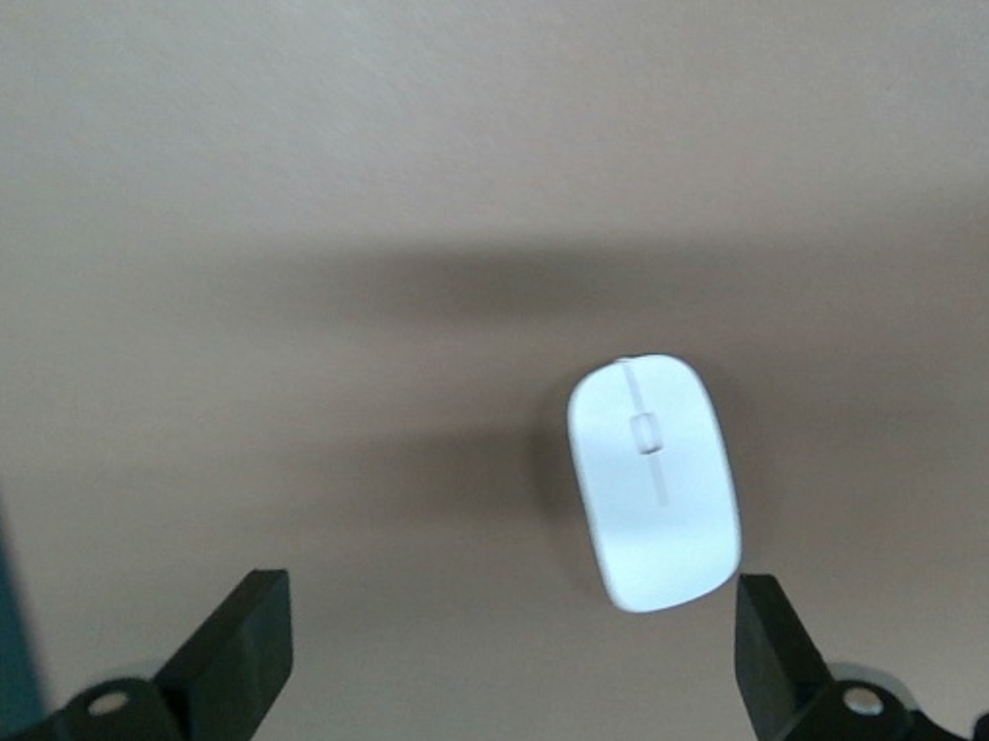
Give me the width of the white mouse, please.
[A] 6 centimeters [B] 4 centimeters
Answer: [A] 6 centimeters
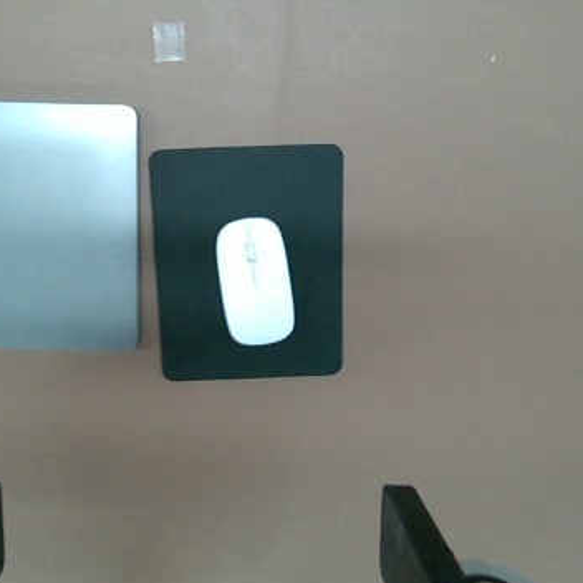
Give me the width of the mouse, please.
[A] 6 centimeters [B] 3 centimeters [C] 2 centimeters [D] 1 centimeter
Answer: [A] 6 centimeters
